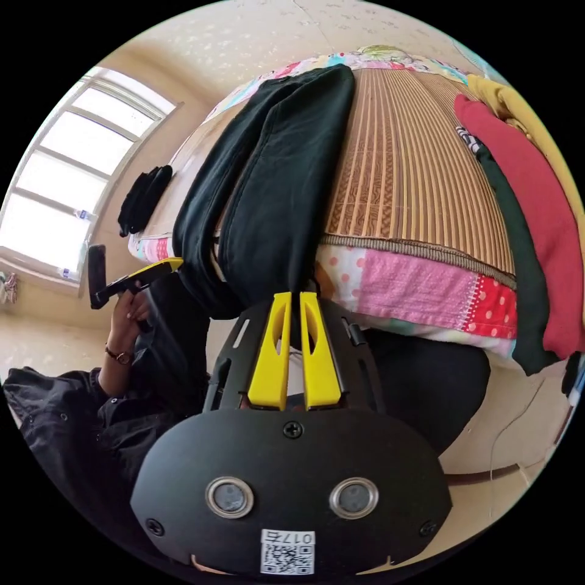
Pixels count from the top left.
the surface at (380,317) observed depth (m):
0.16
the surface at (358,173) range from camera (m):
0.16
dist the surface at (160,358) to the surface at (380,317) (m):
0.43
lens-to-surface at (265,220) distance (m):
0.19
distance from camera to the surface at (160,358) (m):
0.30
